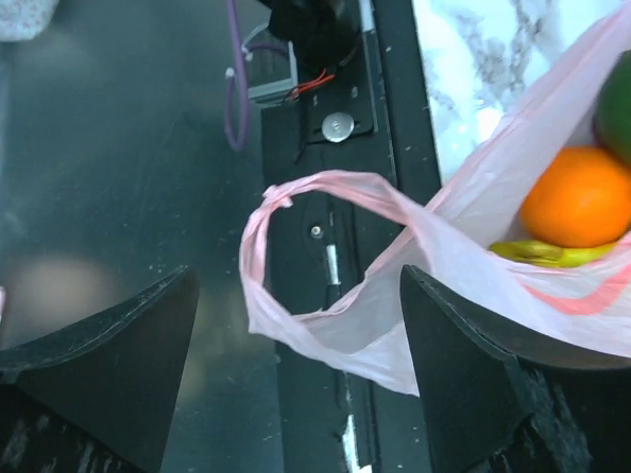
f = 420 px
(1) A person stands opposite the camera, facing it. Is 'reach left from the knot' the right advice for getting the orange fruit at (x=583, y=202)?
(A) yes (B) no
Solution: A
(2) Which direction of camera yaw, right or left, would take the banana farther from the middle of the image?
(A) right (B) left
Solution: B
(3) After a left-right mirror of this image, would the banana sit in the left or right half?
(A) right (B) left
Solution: B
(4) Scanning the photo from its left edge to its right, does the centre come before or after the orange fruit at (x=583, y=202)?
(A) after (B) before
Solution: B
